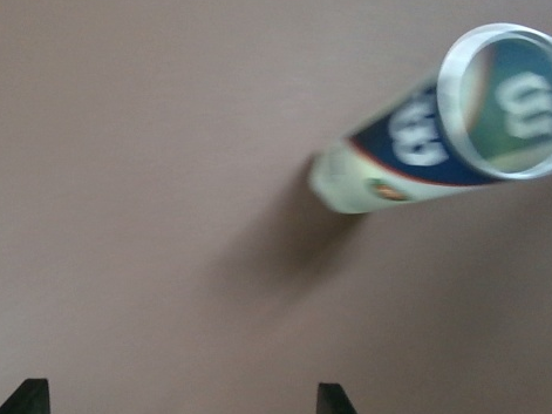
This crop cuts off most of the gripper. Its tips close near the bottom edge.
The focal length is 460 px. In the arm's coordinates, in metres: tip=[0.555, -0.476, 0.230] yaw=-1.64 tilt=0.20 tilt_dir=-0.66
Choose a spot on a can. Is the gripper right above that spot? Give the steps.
Can: pixel (498, 114)
Spot straight below the gripper: (171, 329)
Offset right in the picture ~ 0.185 m
Offset up in the picture ~ 0.136 m
Picture right, in the arm's axes = (cos(yaw), sin(yaw)) = (cos(-1.64), sin(-1.64)) = (-0.069, -0.998)
Picture up, in the arm's axes = (-sin(yaw), cos(yaw)) = (0.998, -0.069)
Move = offset right * picture right + offset up * picture up = 0.185 * (-0.069, -0.998) + 0.136 * (0.998, -0.069) = (0.123, -0.194) m
Goal = tip + move = (0.555, -0.476) + (0.123, -0.194) = (0.678, -0.670) m
Length of the move = sqrt(0.123**2 + (-0.194)**2) = 0.230 m
Lined up (within 0.02 m)? 0.230 >= 0.02, so no
